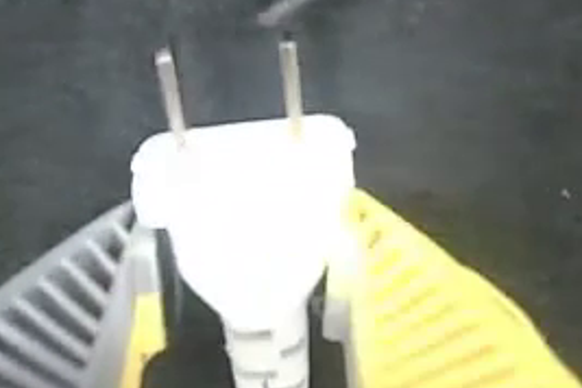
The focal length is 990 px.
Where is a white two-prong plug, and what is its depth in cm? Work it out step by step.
Location: (249, 197)
Edge pixels: (149, 225), (347, 225)
Span in pixels = 347 - 149 = 198 px
True span ≈ 2.4 cm
Distance = focal length · true span / span in pixels = 990 · 2.4 / 198 = 12.0 cm
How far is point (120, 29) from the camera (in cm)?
11.7
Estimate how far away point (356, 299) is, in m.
0.109
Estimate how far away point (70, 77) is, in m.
0.120
